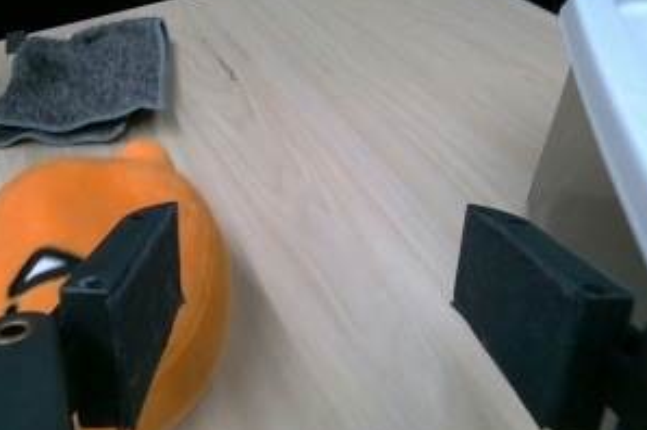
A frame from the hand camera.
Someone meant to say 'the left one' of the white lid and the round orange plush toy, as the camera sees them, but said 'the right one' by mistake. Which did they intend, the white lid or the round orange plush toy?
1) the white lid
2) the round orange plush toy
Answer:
2
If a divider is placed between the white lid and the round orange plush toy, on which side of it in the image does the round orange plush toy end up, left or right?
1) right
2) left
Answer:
2
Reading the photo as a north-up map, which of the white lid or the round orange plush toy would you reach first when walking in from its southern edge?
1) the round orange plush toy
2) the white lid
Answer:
1
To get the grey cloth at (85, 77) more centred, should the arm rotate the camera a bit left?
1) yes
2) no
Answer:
1
